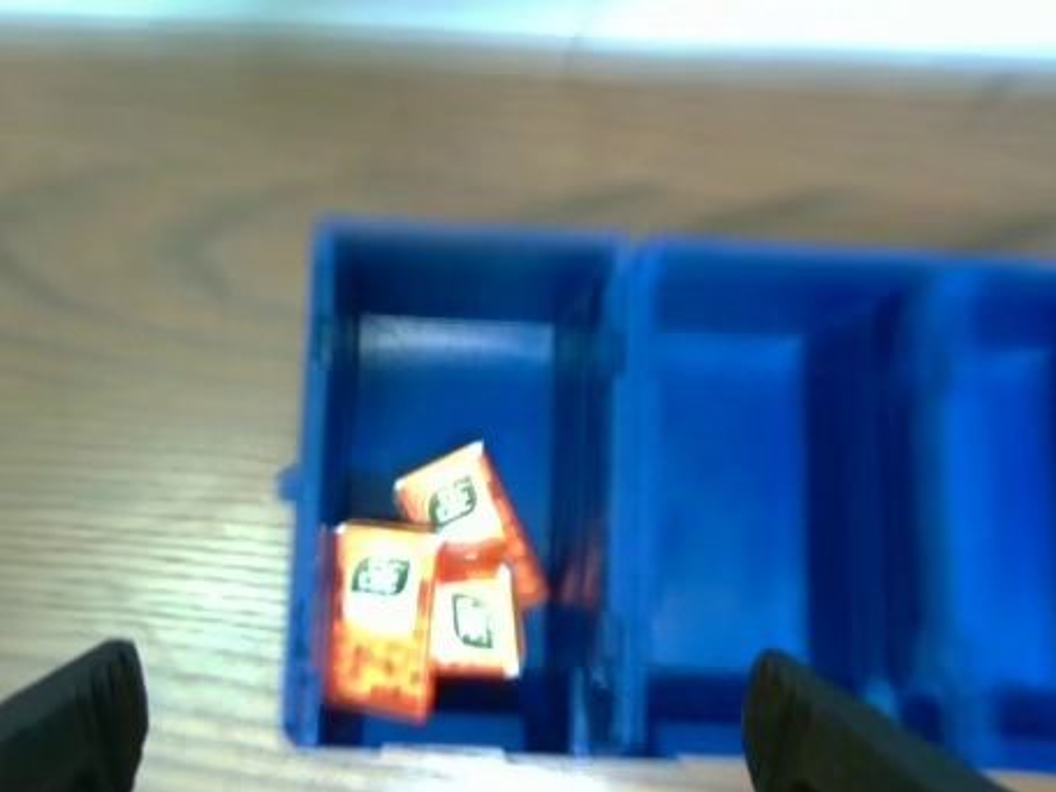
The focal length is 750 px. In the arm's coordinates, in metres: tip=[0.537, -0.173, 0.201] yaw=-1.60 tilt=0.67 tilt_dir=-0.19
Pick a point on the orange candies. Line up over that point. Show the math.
Orange candies: pixel (445, 607)
Where the gripper would land: (399, 616)
Error right in the picture ≈ 0.017 m
Error up in the picture ≈ 0.002 m
Picture right, in the arm's axes = (cos(yaw), sin(yaw)) = (cos(-1.60), sin(-1.60)) = (-0.029, -1.000)
Picture up, in the arm's axes = (-sin(yaw), cos(yaw)) = (1.000, -0.029)
Move = error right × picture right + error up × picture up = 0.017 × (-0.029, -1.000) + 0.002 × (1.000, -0.029) = (0.002, -0.017) m
Goal = tip + move = (0.537, -0.173) + (0.002, -0.017) = (0.539, -0.190) m
Length of the move = √(0.002² + (-0.017)²) = 0.017 m
Lined up to begin with (within 0.02 m)? 0.017 < 0.02, so yes
